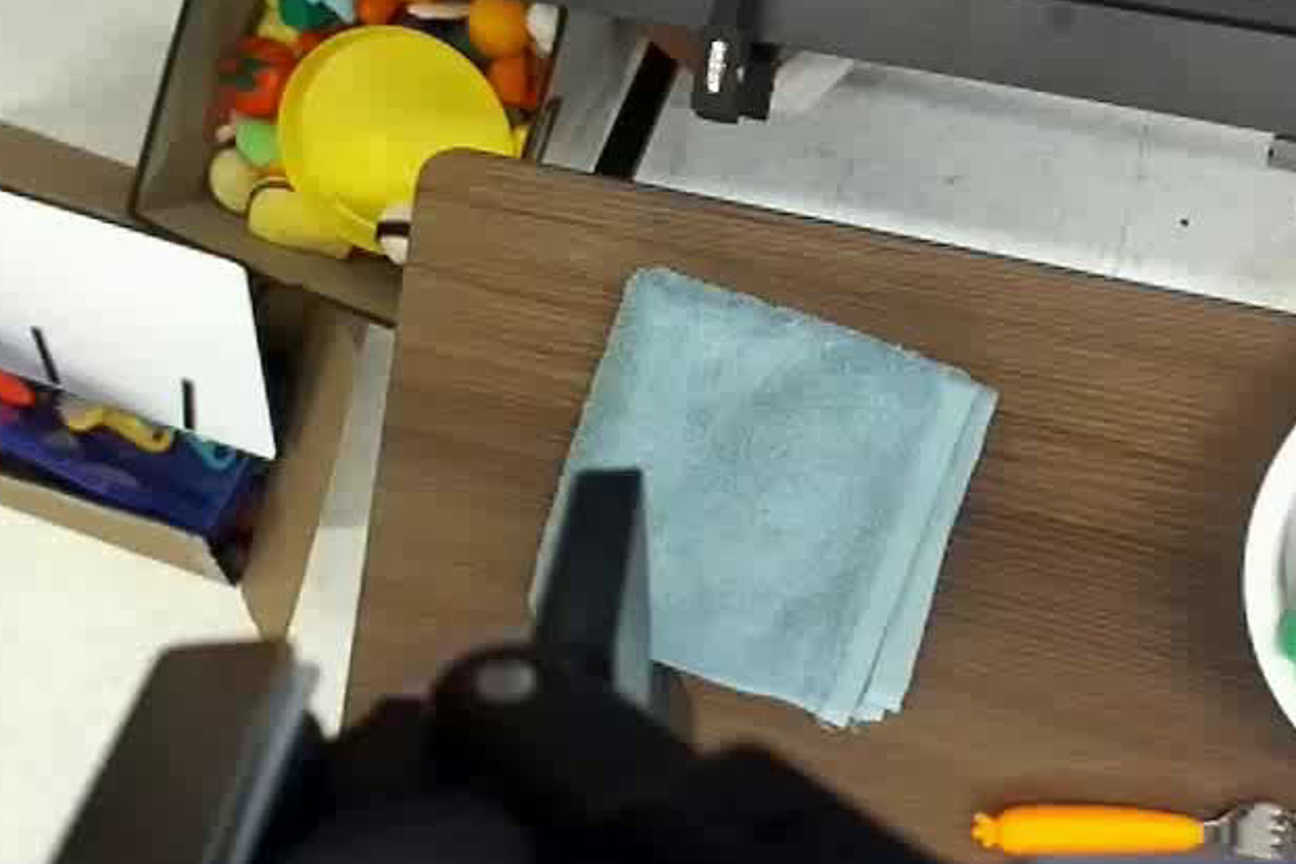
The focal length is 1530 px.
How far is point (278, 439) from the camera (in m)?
1.294
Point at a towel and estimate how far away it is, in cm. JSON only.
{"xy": [798, 433], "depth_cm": 62.5}
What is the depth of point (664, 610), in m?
0.647
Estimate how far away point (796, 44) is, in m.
0.618
